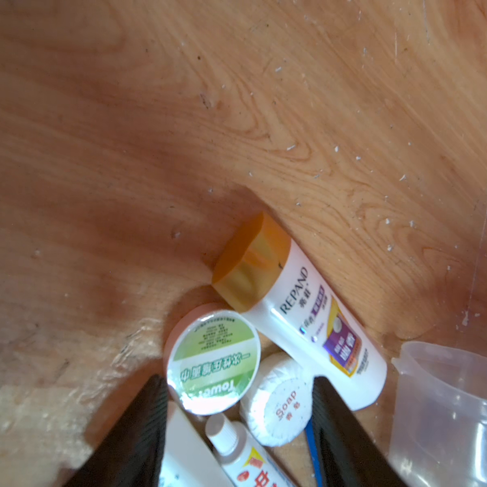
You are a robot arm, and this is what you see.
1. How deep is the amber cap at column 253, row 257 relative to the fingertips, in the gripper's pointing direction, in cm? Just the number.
3.3
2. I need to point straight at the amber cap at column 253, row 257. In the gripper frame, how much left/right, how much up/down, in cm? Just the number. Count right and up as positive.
(0.4, 3.0)
